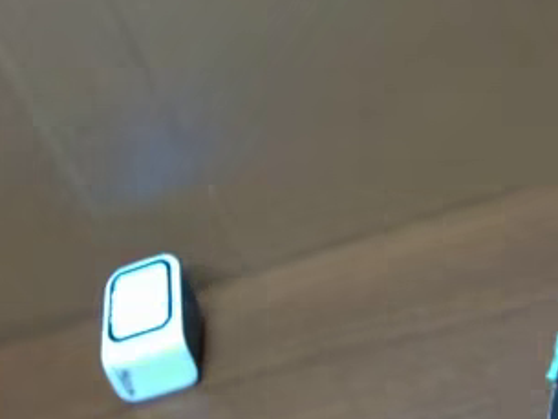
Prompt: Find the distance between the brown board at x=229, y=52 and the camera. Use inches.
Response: 22.8 in.

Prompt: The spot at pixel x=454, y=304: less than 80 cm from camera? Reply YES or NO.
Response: YES.

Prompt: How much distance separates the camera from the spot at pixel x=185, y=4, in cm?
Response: 55.5 cm.

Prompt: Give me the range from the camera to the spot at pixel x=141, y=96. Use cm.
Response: 60.8 cm.

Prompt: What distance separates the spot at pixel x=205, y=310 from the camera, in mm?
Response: 698 mm.

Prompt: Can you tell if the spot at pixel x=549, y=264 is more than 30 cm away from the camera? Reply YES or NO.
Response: YES.

